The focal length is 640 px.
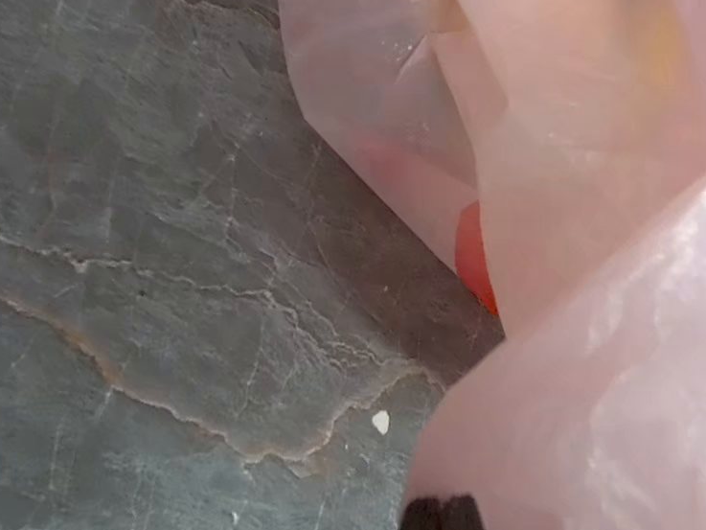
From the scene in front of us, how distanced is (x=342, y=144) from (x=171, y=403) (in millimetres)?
85

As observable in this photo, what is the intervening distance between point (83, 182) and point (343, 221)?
74mm

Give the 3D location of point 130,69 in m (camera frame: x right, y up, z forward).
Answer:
(-0.062, 0.053, 0.189)

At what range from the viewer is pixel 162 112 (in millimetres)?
192

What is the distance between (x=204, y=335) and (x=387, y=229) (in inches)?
2.50

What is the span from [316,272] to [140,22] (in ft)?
0.282

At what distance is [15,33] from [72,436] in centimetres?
9.9

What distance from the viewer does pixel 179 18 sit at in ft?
0.635

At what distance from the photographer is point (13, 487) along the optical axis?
179 mm

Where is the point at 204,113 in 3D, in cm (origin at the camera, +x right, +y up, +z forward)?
(-4.3, 4.3, 19.6)

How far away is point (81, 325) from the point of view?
0.604ft

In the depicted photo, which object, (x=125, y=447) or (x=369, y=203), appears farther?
(x=369, y=203)

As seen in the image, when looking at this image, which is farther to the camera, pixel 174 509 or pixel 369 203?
pixel 369 203

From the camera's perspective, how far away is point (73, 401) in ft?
0.601

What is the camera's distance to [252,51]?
0.201 meters

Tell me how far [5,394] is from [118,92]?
0.253 ft

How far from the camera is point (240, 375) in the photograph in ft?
0.650

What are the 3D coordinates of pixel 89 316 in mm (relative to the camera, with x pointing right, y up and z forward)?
(-68, -11, 185)

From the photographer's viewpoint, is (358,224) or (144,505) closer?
(144,505)

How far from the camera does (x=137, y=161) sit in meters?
0.189

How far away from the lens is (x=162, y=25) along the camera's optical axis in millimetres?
192
